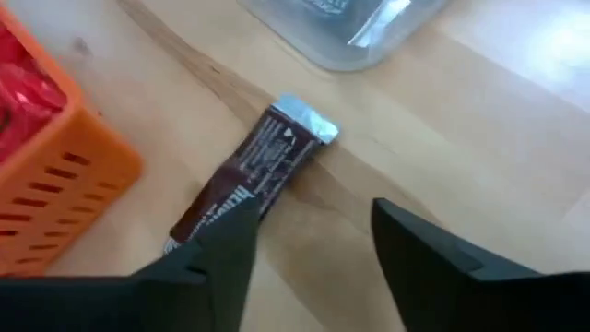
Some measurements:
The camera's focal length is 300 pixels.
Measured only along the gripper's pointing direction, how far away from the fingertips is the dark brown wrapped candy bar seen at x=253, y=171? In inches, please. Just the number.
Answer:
1.0
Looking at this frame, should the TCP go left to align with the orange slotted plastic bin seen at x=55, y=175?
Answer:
yes
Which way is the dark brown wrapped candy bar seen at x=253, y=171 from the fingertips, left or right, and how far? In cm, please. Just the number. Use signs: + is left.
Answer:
2.8
